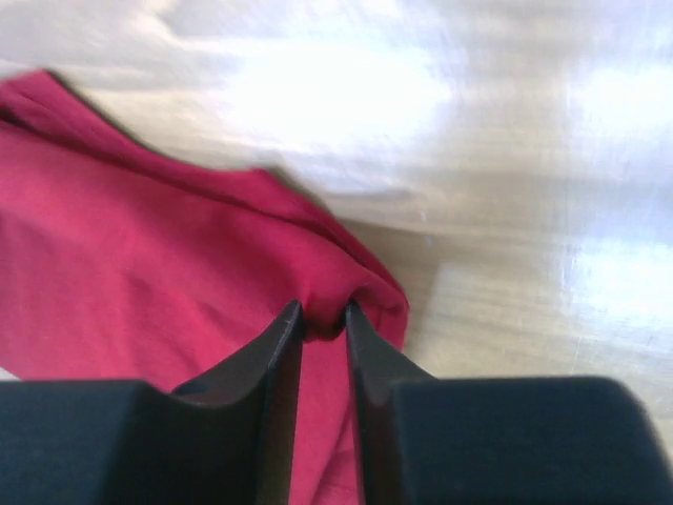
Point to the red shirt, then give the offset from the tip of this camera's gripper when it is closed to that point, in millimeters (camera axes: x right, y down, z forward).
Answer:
[138, 233], offset (-90, -30, 47)

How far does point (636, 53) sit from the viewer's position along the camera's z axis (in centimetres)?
12.6

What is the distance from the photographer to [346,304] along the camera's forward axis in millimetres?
152

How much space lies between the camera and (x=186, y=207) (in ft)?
0.646

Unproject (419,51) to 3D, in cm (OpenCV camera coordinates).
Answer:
(2.9, -7.4, 15.0)

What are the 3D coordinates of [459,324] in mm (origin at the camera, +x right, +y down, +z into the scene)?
(53, 31, 182)

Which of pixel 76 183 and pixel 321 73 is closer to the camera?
pixel 321 73

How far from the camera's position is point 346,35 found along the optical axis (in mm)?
158

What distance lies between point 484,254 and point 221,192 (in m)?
0.124

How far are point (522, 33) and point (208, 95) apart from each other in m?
0.133

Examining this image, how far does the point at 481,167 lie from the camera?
156mm

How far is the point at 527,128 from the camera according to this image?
0.476 ft

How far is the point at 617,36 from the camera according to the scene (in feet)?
0.416

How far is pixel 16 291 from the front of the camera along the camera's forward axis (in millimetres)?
278

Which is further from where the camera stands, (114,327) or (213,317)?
(114,327)

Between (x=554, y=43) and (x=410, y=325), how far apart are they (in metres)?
0.123

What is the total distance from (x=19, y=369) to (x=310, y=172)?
26.5 centimetres

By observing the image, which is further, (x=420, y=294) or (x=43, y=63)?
(x=43, y=63)
